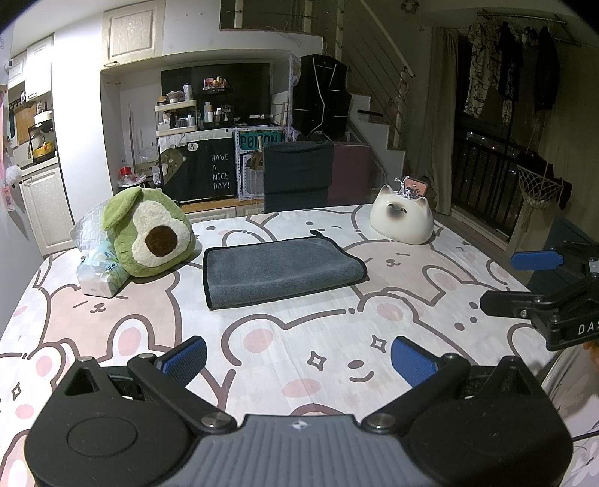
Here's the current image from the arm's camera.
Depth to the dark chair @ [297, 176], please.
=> Around 137.9 cm.
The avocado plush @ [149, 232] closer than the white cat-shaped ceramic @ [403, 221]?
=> Yes.
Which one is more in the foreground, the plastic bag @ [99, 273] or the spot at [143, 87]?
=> The plastic bag @ [99, 273].
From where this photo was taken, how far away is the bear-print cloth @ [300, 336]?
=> Around 42.0 cm.
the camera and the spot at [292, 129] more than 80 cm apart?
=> Yes.
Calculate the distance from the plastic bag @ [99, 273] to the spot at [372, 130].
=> Around 239.6 cm.
